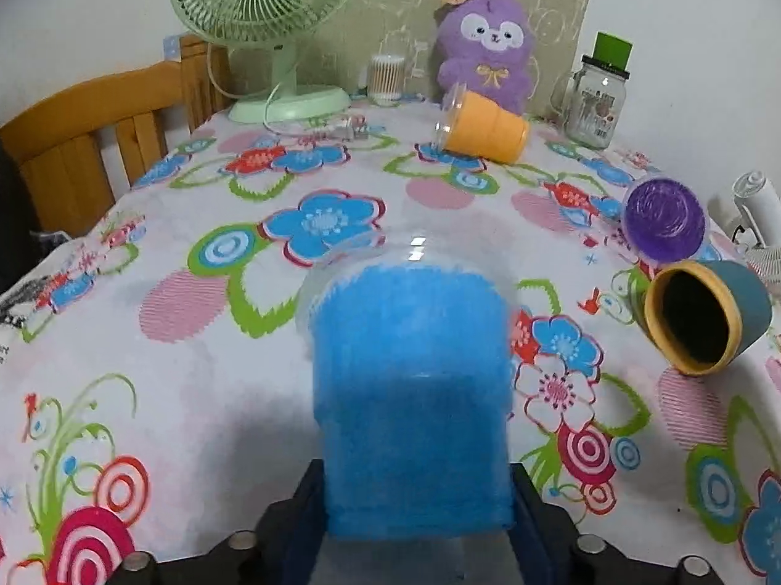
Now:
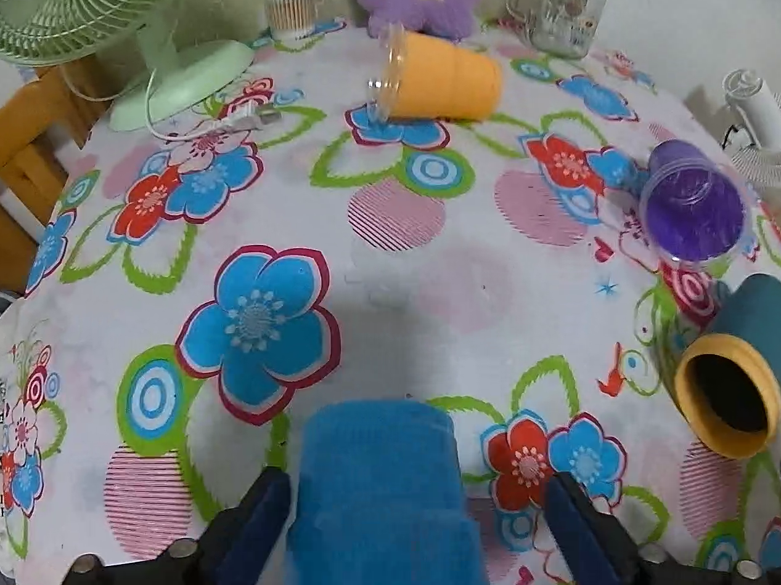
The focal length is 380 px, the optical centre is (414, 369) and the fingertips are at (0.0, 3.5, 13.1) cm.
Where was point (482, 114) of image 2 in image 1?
[513, 159]
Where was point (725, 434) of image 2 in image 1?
[696, 364]
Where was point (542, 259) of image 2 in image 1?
[542, 234]
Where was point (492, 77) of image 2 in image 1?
[522, 131]
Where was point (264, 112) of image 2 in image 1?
[356, 131]
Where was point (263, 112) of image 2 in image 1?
[356, 130]
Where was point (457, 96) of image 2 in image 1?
[493, 136]
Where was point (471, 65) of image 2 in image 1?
[508, 119]
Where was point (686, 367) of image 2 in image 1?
[654, 290]
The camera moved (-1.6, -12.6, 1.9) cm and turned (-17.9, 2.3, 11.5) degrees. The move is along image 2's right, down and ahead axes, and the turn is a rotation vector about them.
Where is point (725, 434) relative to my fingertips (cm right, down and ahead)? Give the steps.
Same point in image 1: (696, 364)
Lens distortion: too large to triangulate
Estimated depth ≈ 15.2 cm
Right of the camera ≈ 16.8 cm
Down from the camera ≈ 3.5 cm
From the fingertips = (right, down, depth) - fingertips = (16.8, 3.5, 15.2) - (0.0, 3.5, 13.1) = (16.8, 0.0, 2.1) cm
Between the fingers? no
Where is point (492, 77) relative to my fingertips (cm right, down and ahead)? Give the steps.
Same point in image 1: (522, 131)
Lens distortion: too large to triangulate
Estimated depth ≈ 19.2 cm
Right of the camera ≈ 5.2 cm
Down from the camera ≈ -19.3 cm
From the fingertips = (right, down, depth) - fingertips = (5.2, -19.3, 19.2) - (0.0, 3.5, 13.1) = (5.2, -22.8, 6.1) cm
Between the fingers? no
